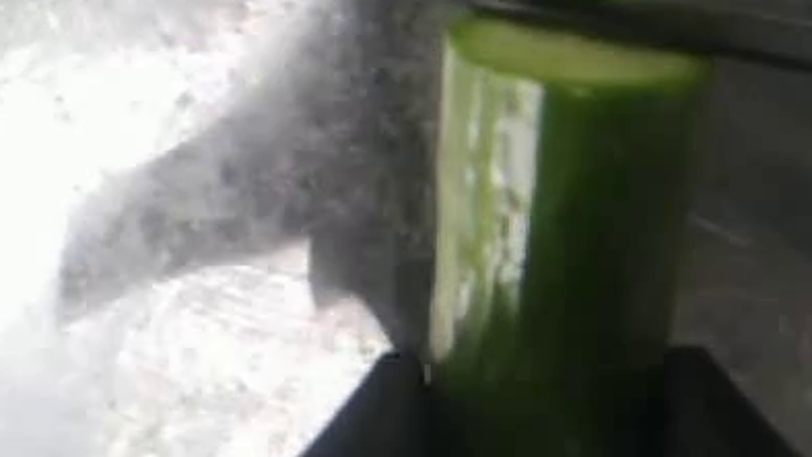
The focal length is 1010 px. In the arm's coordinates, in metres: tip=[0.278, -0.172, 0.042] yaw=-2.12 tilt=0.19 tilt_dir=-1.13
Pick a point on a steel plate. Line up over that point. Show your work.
Steel plate: at (122, 221)
Spot straight below the gripper: (543, 423)
Error right in the picture: about -0.052 m
Error up in the picture: about 0.021 m
Picture right, in the arm's axes = (cos(yaw), sin(yaw)) = (cos(-2.12), sin(-2.12)) = (-0.522, -0.853)
Picture up, in the arm's axes = (-sin(yaw), cos(yaw)) = (0.853, -0.522)
Move = error right * picture right + error up * picture up = -0.052 * (-0.522, -0.853) + 0.021 * (0.853, -0.522) = (0.045, 0.033) m
Goal = tip + move = (0.278, -0.172) + (0.045, 0.033) = (0.323, -0.139) m
Length of the move = sqrt(0.045^2 + 0.033^2) = 0.056 m
Lined up before moving (within 0.02 m)? 0.056 >= 0.02, so no
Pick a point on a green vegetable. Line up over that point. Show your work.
Green vegetable: at (563, 262)
Spot straight below the gripper: (543, 423)
Error right in the picture: about -0.001 m
Error up in the picture: about 0.028 m
Picture right, in the arm's axes = (cos(yaw), sin(yaw)) = (cos(-2.12), sin(-2.12)) = (-0.522, -0.853)
Picture up, in the arm's axes = (-sin(yaw), cos(yaw)) = (0.853, -0.522)
Move = error right * picture right + error up * picture up = -0.001 * (-0.522, -0.853) + 0.028 * (0.853, -0.522) = (0.024, -0.014) m
Goal = tip + move = (0.278, -0.172) + (0.024, -0.014) = (0.302, -0.186) m
Length of the move = sqrt(0.024^2 + (-0.014)^2) = 0.028 m
Lined up before moving (within 0.02 m)? 0.028 >= 0.02, so no
